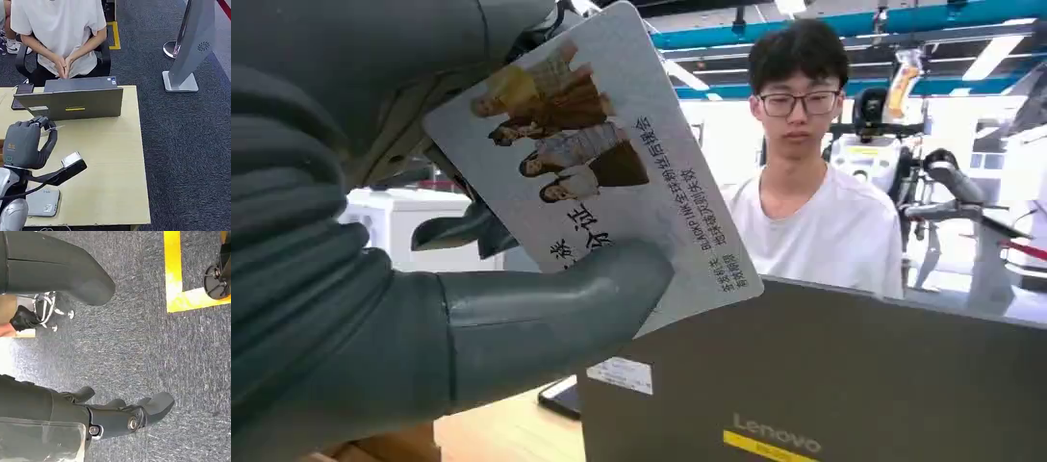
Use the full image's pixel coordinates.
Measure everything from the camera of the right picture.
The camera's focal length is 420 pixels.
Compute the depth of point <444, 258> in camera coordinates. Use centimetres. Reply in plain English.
From where the picture was taken, point <444, 258> is about 65.7 cm away.
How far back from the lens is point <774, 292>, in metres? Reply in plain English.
The z-distance from the camera to point <774, 292> is 0.270 m.
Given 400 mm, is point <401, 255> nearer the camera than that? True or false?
False
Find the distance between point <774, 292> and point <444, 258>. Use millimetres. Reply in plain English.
Measured point to point, point <774, 292> and point <444, 258> are 551 mm apart.
